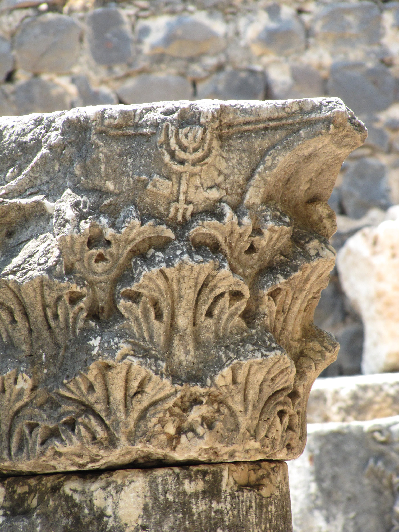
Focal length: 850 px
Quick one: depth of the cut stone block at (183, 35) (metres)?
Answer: 3.02 meters.
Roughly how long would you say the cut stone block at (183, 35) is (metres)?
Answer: 0.31 meters.
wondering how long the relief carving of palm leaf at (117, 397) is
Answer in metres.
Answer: 0.21 meters.
